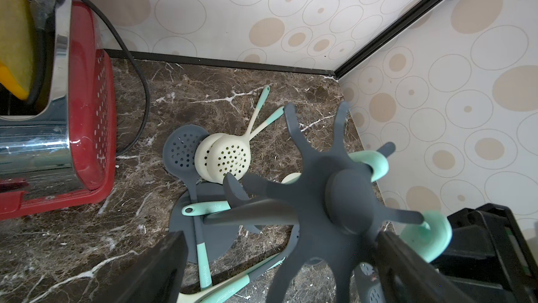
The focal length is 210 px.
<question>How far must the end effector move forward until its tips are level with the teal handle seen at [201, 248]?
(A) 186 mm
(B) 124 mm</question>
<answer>(A)</answer>
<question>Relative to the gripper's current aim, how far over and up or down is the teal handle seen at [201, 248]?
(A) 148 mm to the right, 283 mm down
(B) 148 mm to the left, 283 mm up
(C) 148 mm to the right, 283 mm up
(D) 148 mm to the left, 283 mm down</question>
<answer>(D)</answer>
